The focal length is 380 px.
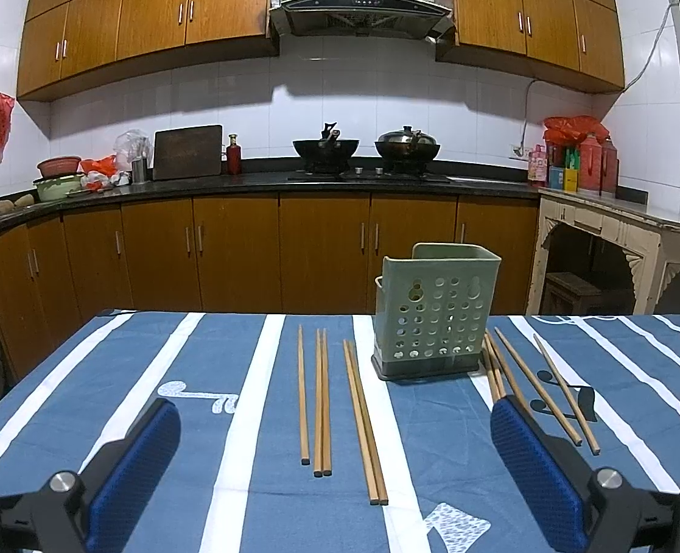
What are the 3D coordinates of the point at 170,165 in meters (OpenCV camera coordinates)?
(-0.960, -0.642, 1.907)

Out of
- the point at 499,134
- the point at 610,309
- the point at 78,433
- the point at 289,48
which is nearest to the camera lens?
the point at 78,433

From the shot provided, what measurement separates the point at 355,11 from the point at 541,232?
1323 mm

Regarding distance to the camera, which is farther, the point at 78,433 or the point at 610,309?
the point at 610,309

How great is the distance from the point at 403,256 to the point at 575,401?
4.147 ft

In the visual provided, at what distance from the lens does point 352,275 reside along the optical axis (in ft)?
5.30

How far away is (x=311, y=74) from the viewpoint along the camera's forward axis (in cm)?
185.6

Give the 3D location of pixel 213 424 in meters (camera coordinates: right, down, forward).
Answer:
(-0.122, 0.141, 0.324)

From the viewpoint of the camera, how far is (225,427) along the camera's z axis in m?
0.32

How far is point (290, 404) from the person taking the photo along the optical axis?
36.2 centimetres

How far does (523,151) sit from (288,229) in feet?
4.95

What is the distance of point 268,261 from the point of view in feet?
5.20

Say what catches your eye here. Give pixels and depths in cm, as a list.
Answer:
- pale green perforated utensil holder (432, 316): 39.2 cm
- blue striped tablecloth (279, 539): 20.9 cm
- kitchen counter (243, 183): 152.2 cm

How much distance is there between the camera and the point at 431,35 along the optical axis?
173.0 centimetres

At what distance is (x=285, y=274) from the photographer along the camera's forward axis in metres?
1.61

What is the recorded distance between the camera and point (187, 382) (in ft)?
1.27

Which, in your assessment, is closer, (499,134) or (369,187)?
(369,187)

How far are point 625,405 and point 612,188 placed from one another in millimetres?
1975
